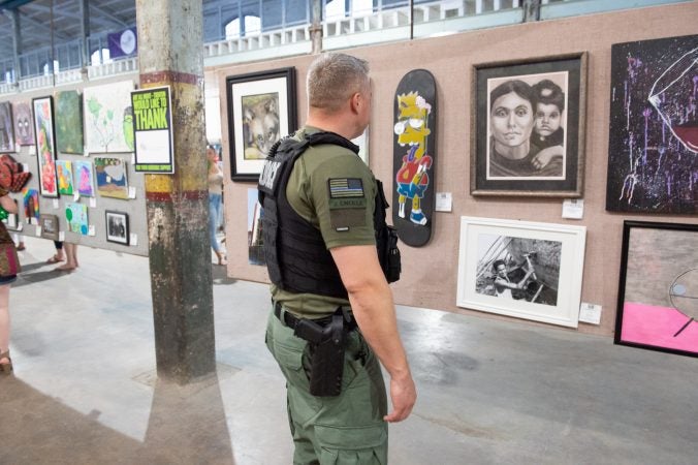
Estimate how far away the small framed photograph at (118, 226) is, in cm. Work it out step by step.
Opposite edges: (116, 211), (118, 244)
True size ≈ 29.7 cm
Size in pixels = √((118 - 116)² + (244 - 211)²) = 33 px
Focal length ≈ 480 px
Distance = focal length · true size / size in pixels = 480 · 29.7 / 33 = 432.0 cm
